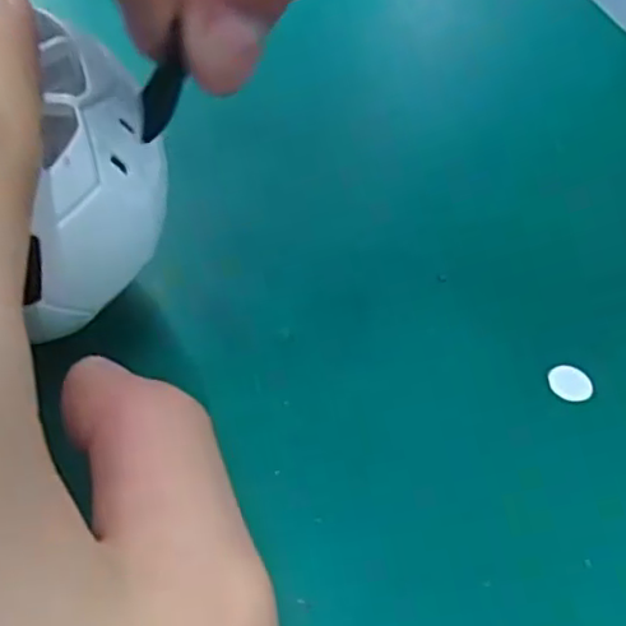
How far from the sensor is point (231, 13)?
0.12m

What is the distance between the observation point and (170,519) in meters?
0.09

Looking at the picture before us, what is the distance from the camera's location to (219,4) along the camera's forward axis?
0.12 m

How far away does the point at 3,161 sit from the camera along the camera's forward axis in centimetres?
9.8

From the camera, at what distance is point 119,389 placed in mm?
114

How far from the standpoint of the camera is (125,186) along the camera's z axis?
5.37 inches
